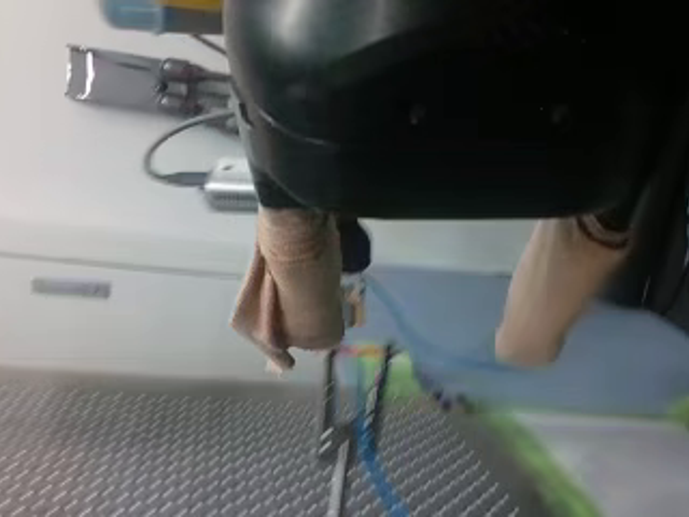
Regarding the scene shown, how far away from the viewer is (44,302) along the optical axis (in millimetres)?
1089

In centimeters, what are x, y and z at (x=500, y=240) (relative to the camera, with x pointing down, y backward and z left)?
(-4.1, -145.2, -35.1)

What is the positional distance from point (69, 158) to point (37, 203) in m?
0.106

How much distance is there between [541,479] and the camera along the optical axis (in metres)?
0.568

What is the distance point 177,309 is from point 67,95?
0.467 metres

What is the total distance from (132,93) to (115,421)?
83.2 cm

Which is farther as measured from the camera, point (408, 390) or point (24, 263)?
point (24, 263)

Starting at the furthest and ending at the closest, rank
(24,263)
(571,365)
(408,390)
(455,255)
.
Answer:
(455,255) → (24,263) → (571,365) → (408,390)

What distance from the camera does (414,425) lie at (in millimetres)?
662

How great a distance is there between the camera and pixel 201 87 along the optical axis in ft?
4.068

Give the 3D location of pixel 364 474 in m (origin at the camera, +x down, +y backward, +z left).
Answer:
(0.181, -0.543, -0.017)

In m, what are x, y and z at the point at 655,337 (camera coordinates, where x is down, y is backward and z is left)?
(0.134, -1.080, -0.530)

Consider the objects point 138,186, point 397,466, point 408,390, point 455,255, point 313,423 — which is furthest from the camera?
point 455,255

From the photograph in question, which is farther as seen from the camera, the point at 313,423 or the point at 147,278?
the point at 147,278

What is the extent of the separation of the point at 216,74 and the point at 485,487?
94.9 centimetres

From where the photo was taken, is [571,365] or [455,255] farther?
[455,255]

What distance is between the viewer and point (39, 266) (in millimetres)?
1082

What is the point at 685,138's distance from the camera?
1157mm

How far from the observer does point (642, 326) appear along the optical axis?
113.2 cm

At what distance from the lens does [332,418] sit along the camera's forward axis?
12.44 inches

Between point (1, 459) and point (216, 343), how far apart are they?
654mm

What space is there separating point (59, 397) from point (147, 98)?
2.559 ft

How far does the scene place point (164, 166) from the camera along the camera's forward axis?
131.0cm
